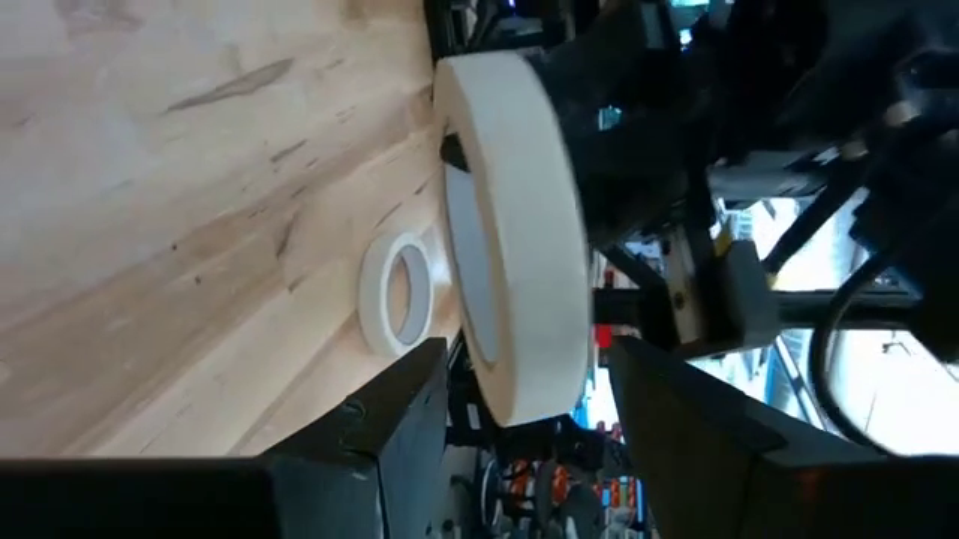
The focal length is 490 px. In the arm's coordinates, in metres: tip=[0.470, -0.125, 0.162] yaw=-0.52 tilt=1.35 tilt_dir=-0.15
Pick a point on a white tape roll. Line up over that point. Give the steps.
White tape roll: at (517, 237)
Going straight down, the gripper lands at: (528, 359)
Error right in the image ≈ -0.007 m
Error up in the image ≈ 0.027 m
Image right, in the arm's axes = (cos(yaw), sin(yaw)) = (cos(-0.52), sin(-0.52)) = (0.868, -0.497)
Image up, in the arm's axes = (-sin(yaw), cos(yaw)) = (0.497, 0.868)
Move = error right × image right + error up × image up = -0.007 × (0.868, -0.497) + 0.027 × (0.497, 0.868) = (0.007, 0.027) m
Goal = tip + move = (0.470, -0.125) + (0.007, 0.027) = (0.477, -0.098) m
Length of the move = √(0.007² + 0.027²) = 0.028 m
Lined up before moving (within 0.02 m)? 0.028 ≥ 0.02, so no
